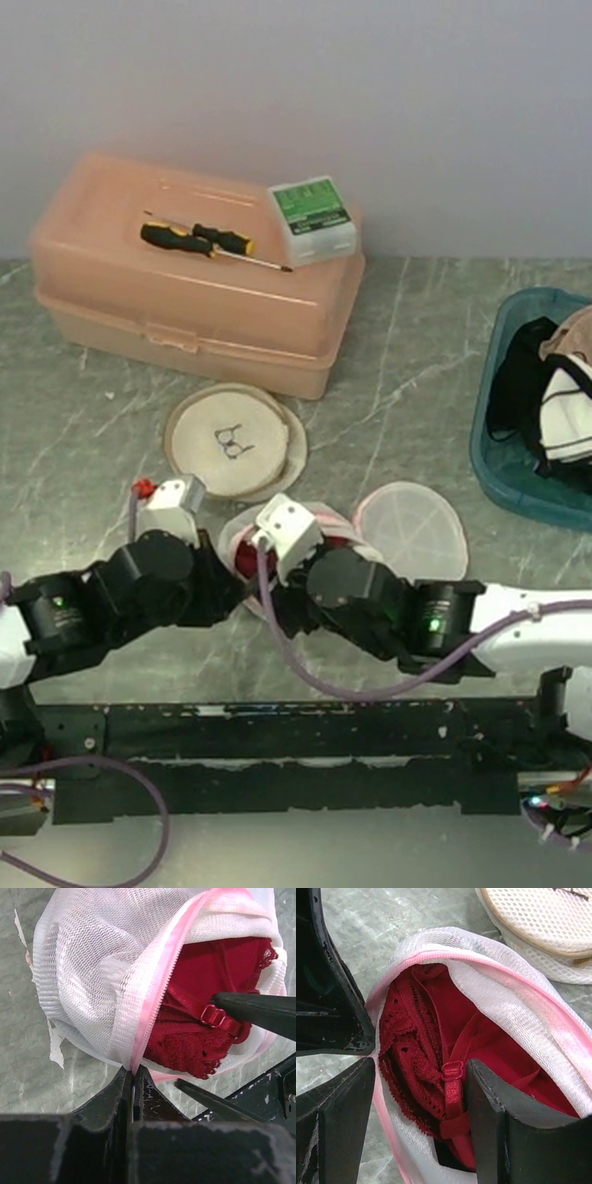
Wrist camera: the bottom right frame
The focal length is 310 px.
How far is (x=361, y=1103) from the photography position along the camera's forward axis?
0.123 m

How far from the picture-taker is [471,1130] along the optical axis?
0.131 meters

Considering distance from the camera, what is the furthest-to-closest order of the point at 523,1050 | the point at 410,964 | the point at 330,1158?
the point at 523,1050
the point at 410,964
the point at 330,1158

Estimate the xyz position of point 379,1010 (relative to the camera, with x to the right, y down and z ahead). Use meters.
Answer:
(-0.033, -0.013, 0.154)

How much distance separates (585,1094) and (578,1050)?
0.88 inches

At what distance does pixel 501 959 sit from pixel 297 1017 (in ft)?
0.341

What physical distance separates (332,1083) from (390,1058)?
52 millimetres

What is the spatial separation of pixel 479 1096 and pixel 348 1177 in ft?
0.175

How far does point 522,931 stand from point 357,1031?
0.545ft

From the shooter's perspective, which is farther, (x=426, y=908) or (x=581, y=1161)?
(x=426, y=908)

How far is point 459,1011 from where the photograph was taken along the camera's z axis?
16.2 centimetres

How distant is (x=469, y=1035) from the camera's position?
16.0 centimetres

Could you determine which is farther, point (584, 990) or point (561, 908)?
point (584, 990)

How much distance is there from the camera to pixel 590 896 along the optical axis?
10.32 inches

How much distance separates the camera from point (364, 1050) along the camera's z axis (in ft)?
0.526

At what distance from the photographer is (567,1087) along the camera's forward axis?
0.512 feet

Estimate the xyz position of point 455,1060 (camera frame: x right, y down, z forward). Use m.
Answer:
(0.006, 0.012, 0.153)

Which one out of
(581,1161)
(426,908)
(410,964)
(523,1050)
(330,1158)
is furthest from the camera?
(426,908)

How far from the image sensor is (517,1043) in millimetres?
168

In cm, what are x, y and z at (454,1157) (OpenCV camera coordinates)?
(0.5, 5.9, 15.1)

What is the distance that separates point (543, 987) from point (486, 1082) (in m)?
0.072

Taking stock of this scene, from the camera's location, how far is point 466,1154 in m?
0.145
